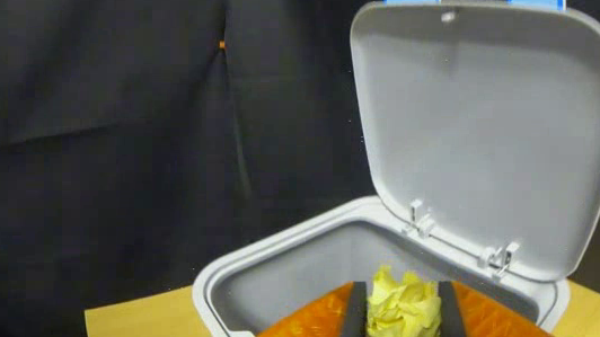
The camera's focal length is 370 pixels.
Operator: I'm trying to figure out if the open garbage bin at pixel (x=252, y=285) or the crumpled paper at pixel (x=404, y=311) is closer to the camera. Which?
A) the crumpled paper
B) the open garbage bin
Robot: A
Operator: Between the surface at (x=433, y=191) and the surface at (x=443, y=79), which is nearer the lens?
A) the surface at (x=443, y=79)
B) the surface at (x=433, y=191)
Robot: A
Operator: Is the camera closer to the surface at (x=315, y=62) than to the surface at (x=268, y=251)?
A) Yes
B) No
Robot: B
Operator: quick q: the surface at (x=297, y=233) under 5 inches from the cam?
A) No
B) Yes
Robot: A
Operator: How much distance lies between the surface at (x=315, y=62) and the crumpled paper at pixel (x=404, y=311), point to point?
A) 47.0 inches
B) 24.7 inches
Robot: B
